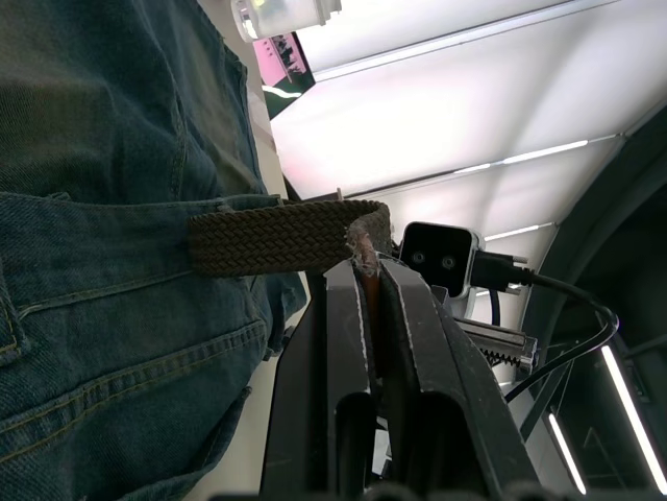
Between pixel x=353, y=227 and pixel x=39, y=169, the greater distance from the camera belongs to pixel x=39, y=169.
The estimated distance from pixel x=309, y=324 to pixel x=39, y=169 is 5.8 inches.
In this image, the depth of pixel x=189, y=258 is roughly 9.7 inches.
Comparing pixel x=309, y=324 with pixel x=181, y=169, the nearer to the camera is pixel x=309, y=324.
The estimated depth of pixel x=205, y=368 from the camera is 9.1 inches.
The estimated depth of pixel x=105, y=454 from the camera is 6.0 inches.
